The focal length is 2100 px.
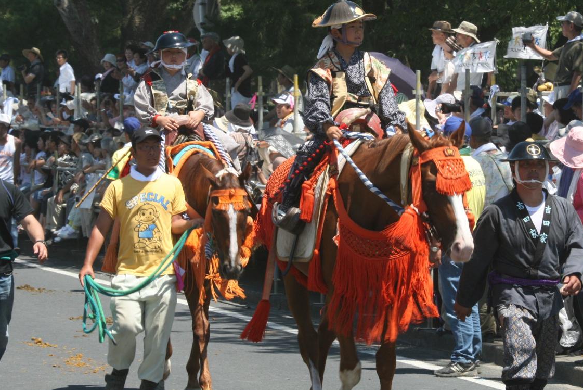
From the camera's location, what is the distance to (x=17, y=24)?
55470 millimetres

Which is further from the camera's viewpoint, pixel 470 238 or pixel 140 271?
pixel 140 271

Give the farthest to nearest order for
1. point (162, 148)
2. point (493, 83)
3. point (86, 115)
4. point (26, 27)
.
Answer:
1. point (26, 27)
2. point (86, 115)
3. point (493, 83)
4. point (162, 148)

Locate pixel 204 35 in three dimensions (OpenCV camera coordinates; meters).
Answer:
(-1.49, -2.73, 36.08)

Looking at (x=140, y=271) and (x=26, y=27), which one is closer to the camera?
(x=140, y=271)

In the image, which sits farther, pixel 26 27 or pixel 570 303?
pixel 26 27

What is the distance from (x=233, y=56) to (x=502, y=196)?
1599 cm

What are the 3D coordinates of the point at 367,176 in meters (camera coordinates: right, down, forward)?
(0.52, -0.12, 14.22)

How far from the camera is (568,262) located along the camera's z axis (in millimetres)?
13842

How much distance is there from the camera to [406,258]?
13.7 meters

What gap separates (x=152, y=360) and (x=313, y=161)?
197cm

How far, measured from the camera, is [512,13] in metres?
33.0

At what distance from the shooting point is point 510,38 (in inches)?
1481

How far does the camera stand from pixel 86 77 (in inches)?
1845

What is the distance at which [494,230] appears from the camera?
1357 cm

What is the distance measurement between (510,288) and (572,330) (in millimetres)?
5813

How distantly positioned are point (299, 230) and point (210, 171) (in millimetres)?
1302

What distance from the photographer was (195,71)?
35866mm

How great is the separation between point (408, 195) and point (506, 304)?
3.10ft

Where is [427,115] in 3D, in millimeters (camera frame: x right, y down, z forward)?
(1726, -1005, 26737)

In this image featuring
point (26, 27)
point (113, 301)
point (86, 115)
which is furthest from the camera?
point (26, 27)

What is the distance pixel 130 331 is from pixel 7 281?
1.09m

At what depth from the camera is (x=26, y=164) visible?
43.4 metres
